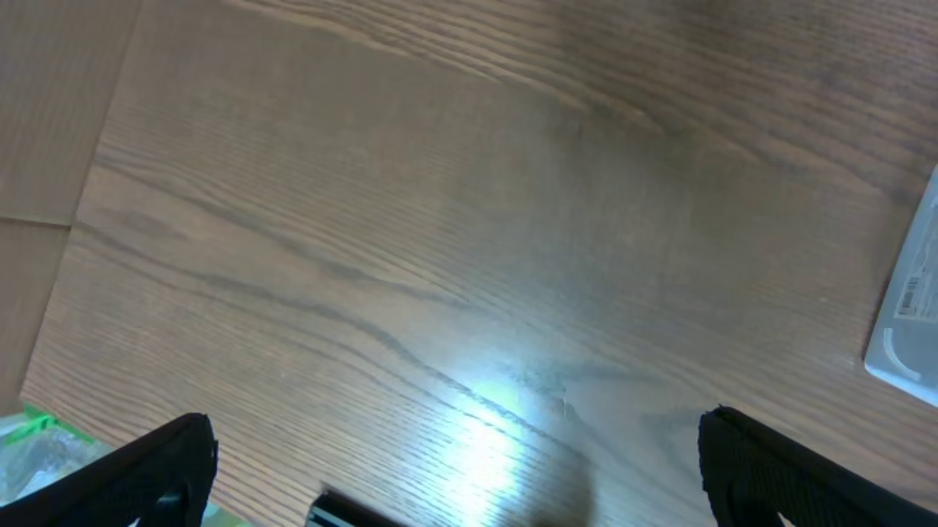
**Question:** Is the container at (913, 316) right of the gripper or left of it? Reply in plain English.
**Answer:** Hmm, right.

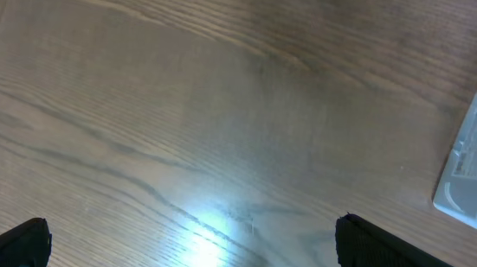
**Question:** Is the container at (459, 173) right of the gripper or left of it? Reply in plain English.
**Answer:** Hmm, right.

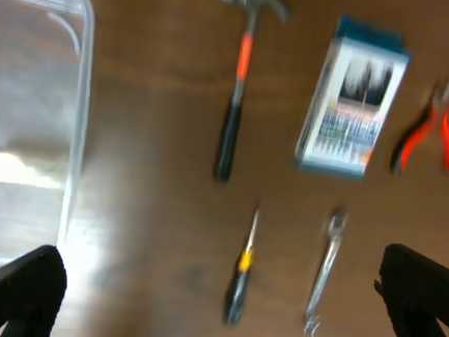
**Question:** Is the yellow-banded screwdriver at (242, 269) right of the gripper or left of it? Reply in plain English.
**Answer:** Hmm, right.

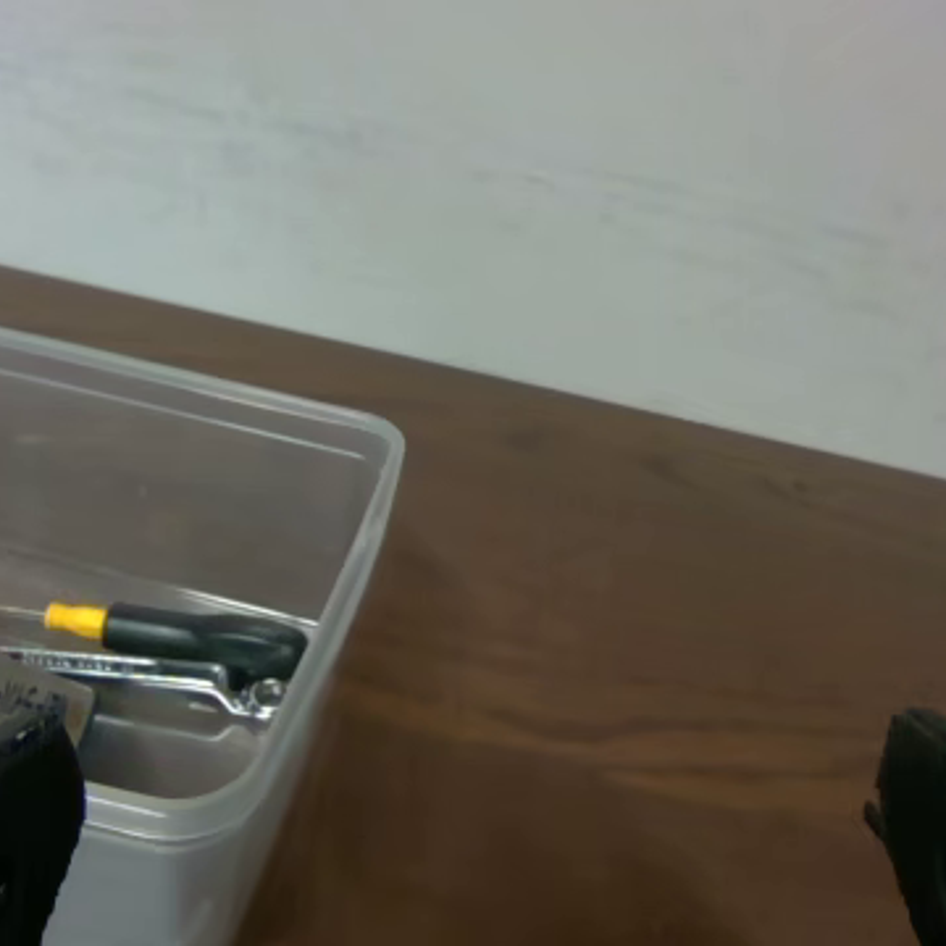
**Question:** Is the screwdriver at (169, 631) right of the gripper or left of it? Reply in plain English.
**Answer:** Hmm, left.

